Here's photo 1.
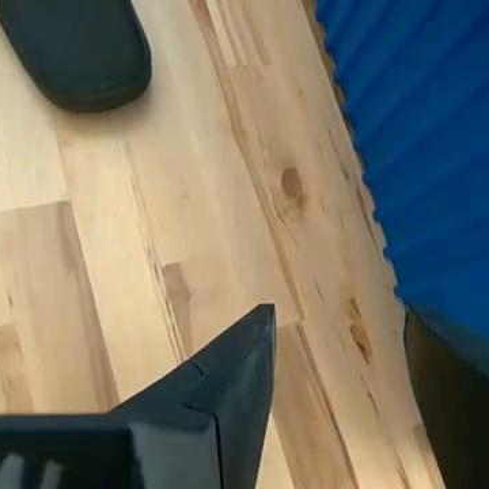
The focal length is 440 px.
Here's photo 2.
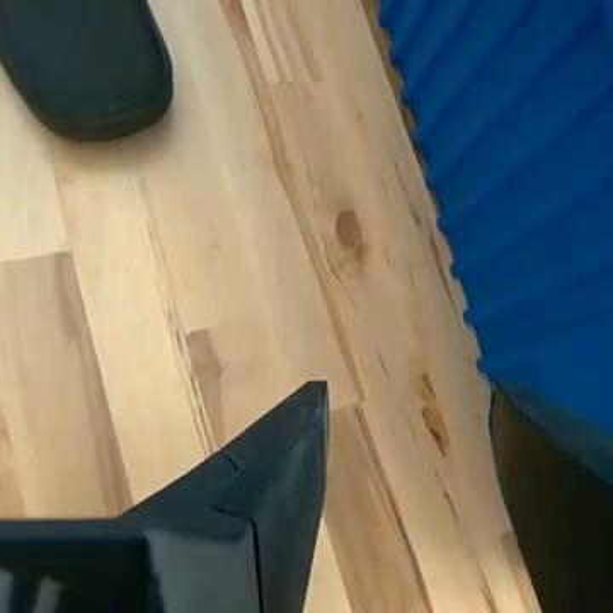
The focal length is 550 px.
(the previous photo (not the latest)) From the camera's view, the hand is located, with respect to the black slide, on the right.
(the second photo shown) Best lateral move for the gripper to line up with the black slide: left.
